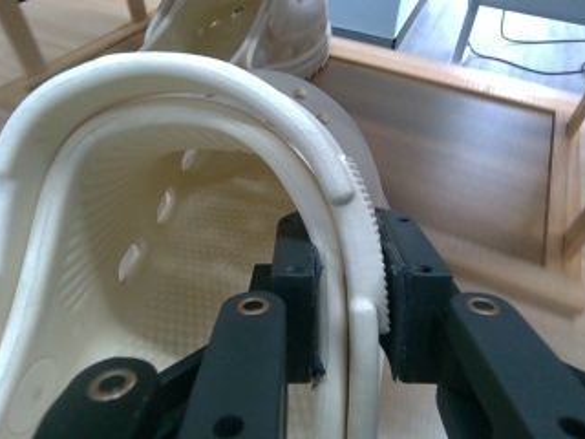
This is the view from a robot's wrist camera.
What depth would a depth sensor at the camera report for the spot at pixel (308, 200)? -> approximately 85 millimetres
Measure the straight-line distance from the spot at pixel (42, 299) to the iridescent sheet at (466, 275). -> not visible
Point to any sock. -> sock not visible
